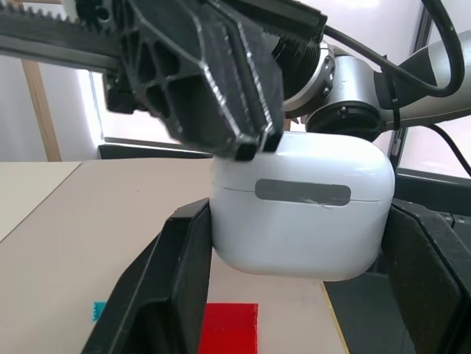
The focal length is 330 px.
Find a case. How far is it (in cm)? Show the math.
Location: (301, 212)
Opposite edges: (210, 198), (387, 211)
Apparent span = √((387 - 210)² + (211 - 198)²) = 177 px
Actual span ≈ 4.8 cm
Distance from the camera = focal length × actual span / apparent span = 330 × 4.8 / 177 = 8.9 cm
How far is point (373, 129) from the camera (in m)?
0.27
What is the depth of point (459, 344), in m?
0.06
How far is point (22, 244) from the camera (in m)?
0.42
